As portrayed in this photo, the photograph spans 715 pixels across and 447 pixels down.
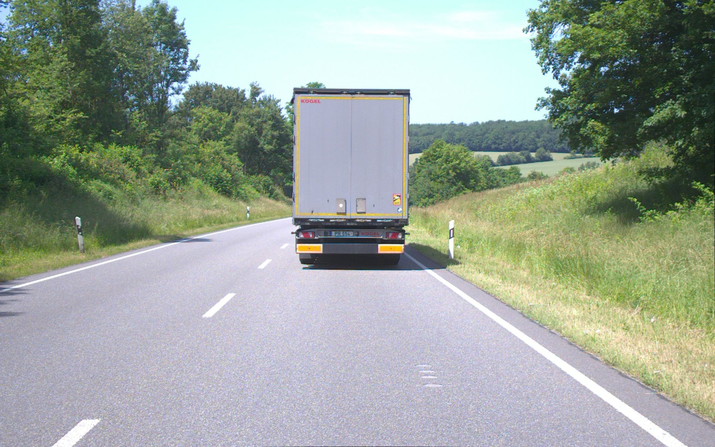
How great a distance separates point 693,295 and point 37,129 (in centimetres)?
5734

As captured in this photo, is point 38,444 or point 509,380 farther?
point 509,380

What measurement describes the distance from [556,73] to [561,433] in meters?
32.6

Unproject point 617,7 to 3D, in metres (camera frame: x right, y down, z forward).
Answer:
(7.41, -5.94, 36.09)

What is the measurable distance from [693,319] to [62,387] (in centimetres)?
895

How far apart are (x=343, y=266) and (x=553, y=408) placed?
20.1 m

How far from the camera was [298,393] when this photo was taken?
33.1ft

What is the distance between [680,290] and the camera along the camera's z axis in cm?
1680

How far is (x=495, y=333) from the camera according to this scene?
49.1ft

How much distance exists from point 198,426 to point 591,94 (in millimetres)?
31524

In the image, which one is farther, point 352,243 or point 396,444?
point 352,243

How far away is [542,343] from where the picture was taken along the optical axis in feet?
45.9

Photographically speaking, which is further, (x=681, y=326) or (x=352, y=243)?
(x=352, y=243)

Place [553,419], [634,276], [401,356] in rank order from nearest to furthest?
[553,419] < [401,356] < [634,276]

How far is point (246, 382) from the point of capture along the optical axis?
35.1 feet

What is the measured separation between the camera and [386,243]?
92.4ft

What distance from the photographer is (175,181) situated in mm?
79947

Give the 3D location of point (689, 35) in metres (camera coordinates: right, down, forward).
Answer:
(8.86, -4.84, 33.82)

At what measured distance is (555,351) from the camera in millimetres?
13122

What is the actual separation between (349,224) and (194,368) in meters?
15.7

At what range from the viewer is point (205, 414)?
363 inches

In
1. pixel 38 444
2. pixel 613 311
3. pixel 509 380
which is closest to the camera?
pixel 38 444

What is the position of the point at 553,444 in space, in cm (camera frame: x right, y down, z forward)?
(128, 144, 822)
